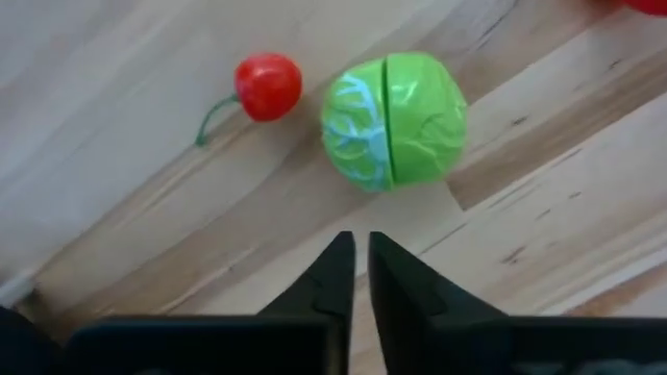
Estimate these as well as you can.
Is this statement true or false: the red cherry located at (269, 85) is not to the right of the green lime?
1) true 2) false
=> 1
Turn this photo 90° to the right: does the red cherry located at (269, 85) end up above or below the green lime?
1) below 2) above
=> 2
